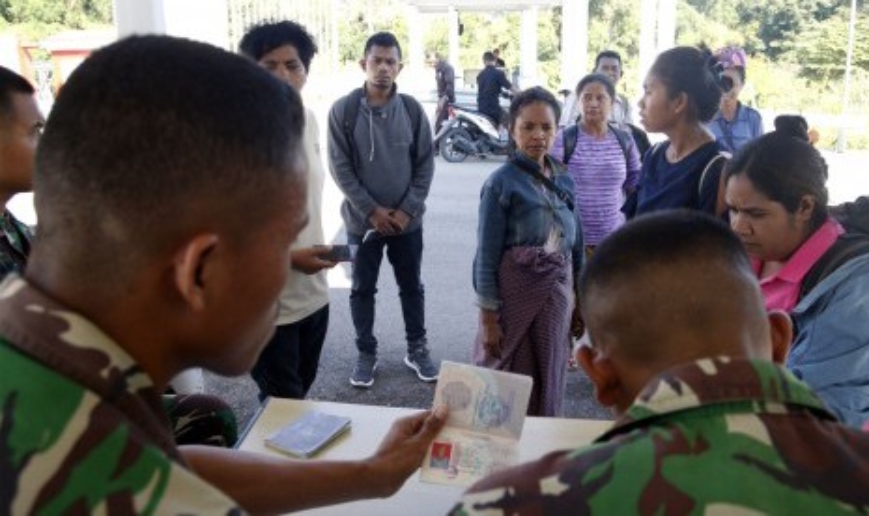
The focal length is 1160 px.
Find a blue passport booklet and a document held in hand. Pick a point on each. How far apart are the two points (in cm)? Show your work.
Blue passport booklet: pixel (309, 434), depth: about 164.9 cm
Document held in hand: pixel (477, 423), depth: about 157.3 cm
Difference in the image plane: about 23.8 cm
Depth difference = 164.9 - 157.3 = 7.6 cm
Straight-line distance = sqrt(difference in the image plane^2 + depth difference^2) = sqrt(23.8^2 + 7.6^2) = 25.0 cm
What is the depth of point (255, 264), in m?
1.237
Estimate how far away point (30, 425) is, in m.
1.165
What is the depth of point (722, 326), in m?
1.265
